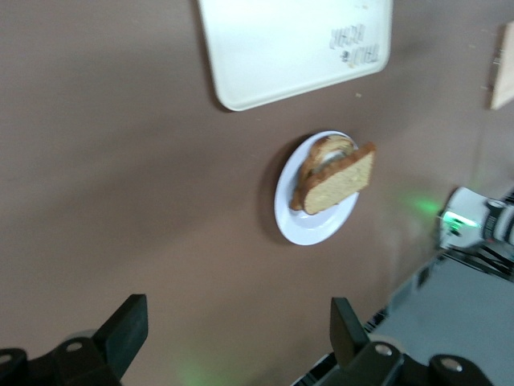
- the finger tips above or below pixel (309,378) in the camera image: above
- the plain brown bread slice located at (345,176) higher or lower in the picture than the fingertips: higher
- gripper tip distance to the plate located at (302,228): 43.8 centimeters
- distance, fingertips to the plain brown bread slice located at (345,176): 40.3 centimeters
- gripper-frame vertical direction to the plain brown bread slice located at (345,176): up
